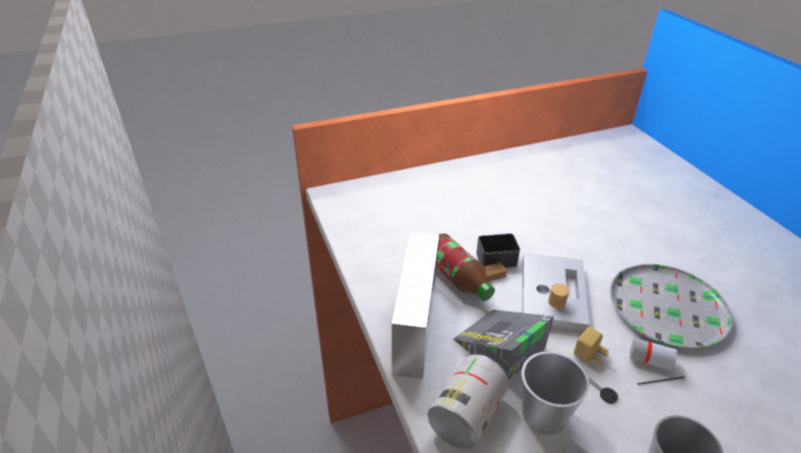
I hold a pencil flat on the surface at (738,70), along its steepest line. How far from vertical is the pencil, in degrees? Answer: 0
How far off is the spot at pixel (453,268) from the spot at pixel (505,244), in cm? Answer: 16
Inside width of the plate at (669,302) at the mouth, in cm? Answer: 19
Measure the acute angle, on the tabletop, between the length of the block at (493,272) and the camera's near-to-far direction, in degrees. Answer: 70
